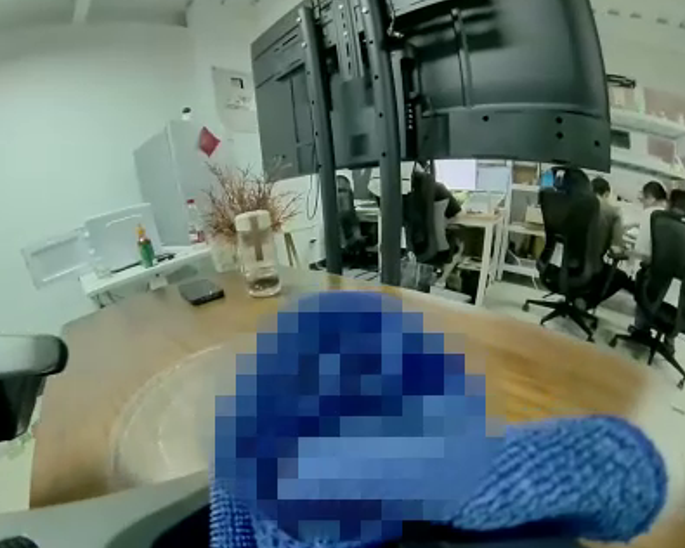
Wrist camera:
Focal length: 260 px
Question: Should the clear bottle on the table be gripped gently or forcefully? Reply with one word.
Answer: Gently

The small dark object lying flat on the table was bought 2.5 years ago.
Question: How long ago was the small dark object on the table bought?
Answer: 2.5 years ago

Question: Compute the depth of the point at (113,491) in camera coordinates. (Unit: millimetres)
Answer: Around 106 millimetres.

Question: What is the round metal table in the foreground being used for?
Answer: The table's top looks like wood, not metal, and there are a clear bottle and a small dark object on it.

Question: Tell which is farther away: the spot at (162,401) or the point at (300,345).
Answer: The spot at (162,401).

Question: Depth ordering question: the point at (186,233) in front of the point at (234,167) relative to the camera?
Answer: Yes.

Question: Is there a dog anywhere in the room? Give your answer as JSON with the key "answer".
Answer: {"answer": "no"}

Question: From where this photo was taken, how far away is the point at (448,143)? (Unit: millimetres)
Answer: Around 615 millimetres.

